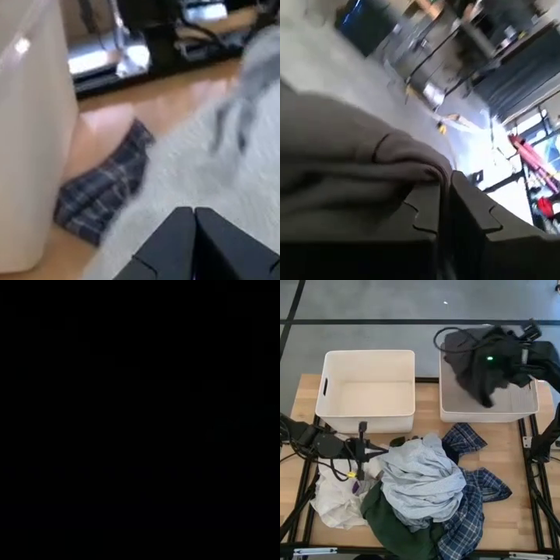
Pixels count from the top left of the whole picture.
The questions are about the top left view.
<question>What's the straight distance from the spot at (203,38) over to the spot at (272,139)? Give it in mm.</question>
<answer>528 mm</answer>
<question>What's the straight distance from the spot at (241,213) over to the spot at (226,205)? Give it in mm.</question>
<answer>10 mm</answer>
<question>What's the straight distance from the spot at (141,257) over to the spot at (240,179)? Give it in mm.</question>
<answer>145 mm</answer>
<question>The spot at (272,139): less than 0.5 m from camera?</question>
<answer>yep</answer>
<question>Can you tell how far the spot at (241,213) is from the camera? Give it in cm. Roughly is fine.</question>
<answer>The depth is 20 cm.</answer>
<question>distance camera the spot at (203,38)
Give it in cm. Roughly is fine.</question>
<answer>Roughly 71 cm.</answer>
